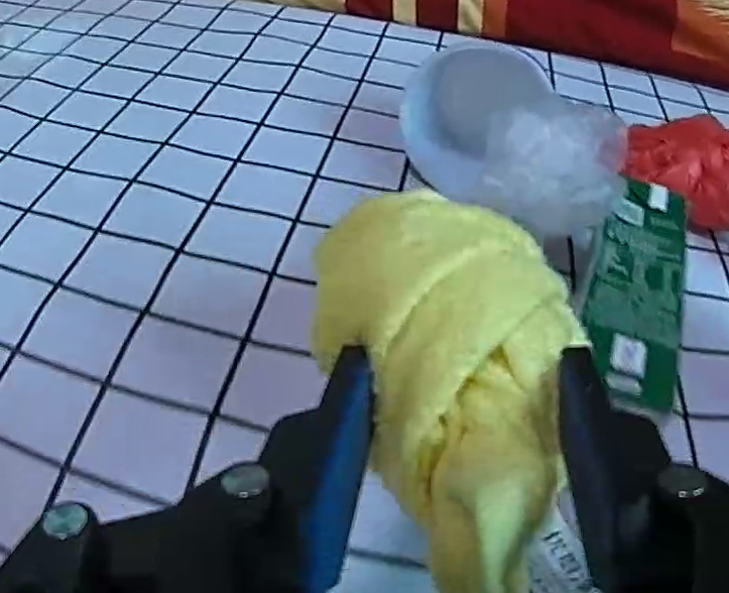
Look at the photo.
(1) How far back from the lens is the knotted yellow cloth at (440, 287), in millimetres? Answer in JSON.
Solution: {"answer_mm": 115}
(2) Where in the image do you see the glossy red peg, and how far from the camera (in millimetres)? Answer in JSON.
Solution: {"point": null, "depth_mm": null}
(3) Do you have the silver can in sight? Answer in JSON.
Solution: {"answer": false}
